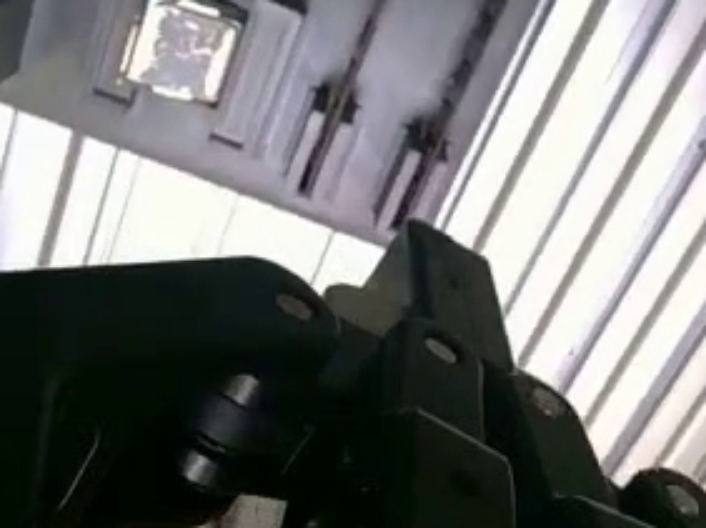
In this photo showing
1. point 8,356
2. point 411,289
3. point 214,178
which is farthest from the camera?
point 214,178

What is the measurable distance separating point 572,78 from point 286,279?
0.869 ft

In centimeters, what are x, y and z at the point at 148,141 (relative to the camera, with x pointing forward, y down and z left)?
(36.6, -4.4, 7.4)

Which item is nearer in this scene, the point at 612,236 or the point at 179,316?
the point at 179,316

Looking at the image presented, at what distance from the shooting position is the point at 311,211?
0.375 m

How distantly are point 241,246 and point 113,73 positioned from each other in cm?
8.3

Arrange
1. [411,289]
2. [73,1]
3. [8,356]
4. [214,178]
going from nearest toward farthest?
[8,356]
[411,289]
[73,1]
[214,178]

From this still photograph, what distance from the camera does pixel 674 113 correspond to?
1.184 feet

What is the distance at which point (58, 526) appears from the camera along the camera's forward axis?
0.095 meters

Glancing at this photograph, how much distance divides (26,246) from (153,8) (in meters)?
0.117

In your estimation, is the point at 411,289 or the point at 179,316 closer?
the point at 179,316

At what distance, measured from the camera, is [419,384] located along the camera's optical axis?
107mm

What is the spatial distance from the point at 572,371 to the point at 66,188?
21.6cm

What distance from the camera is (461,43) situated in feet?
1.133

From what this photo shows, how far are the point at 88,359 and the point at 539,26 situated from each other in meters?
0.292

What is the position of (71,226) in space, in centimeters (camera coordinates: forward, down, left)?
(39.3, -1.4, 11.0)

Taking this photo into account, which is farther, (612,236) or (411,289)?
(612,236)

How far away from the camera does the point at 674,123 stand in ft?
1.190

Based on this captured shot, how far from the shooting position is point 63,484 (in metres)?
0.093

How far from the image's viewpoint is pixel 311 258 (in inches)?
15.51

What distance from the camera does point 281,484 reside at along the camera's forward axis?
0.110m

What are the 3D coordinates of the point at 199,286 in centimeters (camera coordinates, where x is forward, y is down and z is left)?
(10.5, 0.2, 1.6)

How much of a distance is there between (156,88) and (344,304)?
23.9 cm
